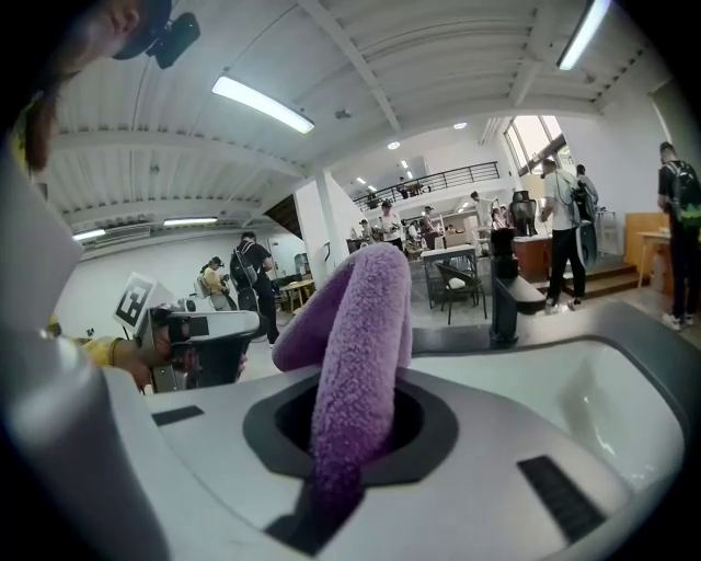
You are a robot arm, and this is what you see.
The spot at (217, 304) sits 2.553 meters from the camera.
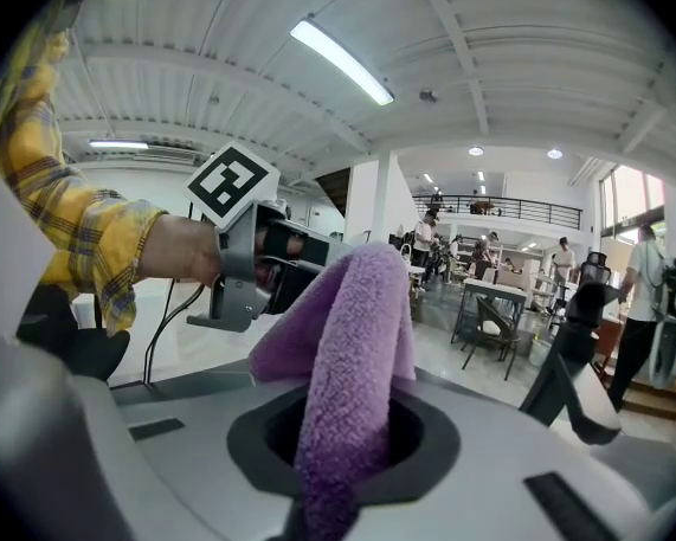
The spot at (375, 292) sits 0.071 meters from the camera.
